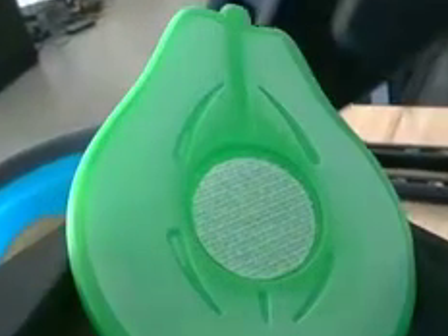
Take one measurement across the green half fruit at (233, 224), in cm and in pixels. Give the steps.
Real span ~ 4.6 cm
Edges: (92, 324), (356, 139)
Span in the image = sqrt((356 - 92)**2 + (324 - 139)**2) = 322 px
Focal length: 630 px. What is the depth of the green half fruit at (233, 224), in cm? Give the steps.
Distance from the camera = focal length * real span / span in the image = 630 * 4.6 / 322 = 9.0 cm
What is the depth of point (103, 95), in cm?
310.9
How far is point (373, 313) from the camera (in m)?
0.08
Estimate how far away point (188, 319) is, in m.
0.08
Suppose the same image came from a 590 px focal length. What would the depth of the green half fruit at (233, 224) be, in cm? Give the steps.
Distance from the camera = focal length * real span / span in the image = 590 * 4.6 / 322 = 8.4 cm
